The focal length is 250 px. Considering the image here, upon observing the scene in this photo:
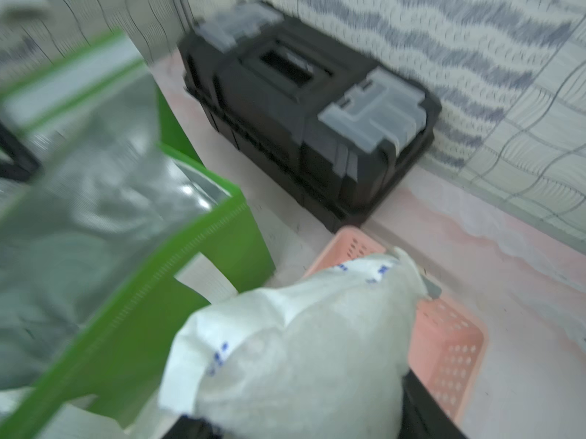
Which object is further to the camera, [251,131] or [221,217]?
[251,131]

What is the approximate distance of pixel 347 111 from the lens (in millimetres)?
305

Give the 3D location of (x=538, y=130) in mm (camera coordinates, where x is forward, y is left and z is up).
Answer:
(348, -375, 126)

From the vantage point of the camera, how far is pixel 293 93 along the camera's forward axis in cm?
32.5

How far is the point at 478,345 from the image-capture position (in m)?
0.275

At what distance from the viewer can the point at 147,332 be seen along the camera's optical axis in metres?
0.199

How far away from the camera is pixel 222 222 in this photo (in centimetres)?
20.2

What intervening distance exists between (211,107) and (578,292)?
0.663m

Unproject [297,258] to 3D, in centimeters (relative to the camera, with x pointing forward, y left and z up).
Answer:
(41.4, -0.9, -6.1)

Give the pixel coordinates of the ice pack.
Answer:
[303, 334]

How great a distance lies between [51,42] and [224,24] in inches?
16.61

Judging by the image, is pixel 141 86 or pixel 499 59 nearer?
pixel 141 86

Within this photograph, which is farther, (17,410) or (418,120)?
(418,120)

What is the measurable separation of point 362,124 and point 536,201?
390 mm

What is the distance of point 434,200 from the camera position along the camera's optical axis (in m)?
0.448

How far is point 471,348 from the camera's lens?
28.5 centimetres

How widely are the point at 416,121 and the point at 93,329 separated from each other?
0.352 m

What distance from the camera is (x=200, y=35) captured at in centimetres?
39.2
